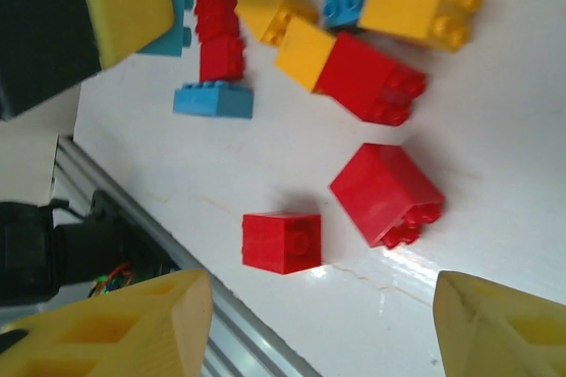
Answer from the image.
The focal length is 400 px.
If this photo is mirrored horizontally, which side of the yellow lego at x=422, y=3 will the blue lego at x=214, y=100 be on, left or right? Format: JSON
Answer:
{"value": "right"}
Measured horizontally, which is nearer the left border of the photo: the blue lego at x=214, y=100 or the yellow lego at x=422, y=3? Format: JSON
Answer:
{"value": "the blue lego"}
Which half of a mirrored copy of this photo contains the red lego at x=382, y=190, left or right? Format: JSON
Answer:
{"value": "left"}
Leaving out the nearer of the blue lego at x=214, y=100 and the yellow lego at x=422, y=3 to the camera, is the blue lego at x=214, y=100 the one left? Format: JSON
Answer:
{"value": "yes"}
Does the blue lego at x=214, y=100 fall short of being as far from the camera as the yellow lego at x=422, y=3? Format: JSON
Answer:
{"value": "no"}
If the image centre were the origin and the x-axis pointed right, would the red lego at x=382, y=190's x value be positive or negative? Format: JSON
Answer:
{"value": "positive"}
